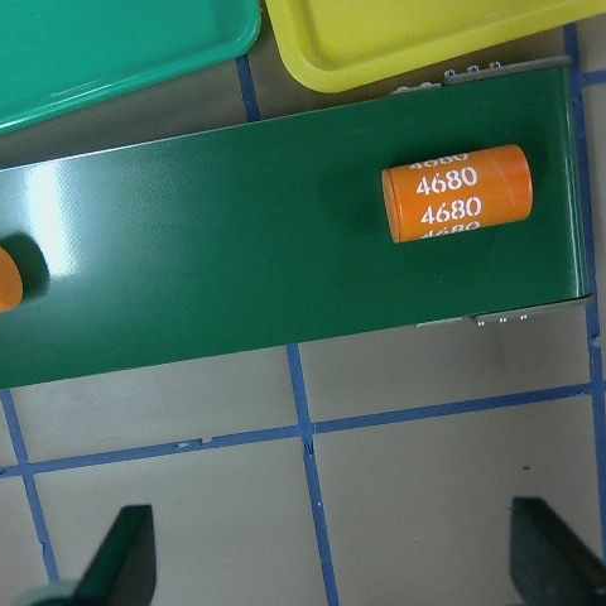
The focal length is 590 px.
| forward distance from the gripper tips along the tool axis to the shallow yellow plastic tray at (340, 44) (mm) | 295 |
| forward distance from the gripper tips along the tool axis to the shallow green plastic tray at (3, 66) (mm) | 305 |
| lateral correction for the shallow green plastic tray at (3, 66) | left |
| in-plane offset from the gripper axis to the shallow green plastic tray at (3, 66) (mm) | left 226 / up 204 |
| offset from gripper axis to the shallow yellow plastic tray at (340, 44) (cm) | right 3 / up 22 |
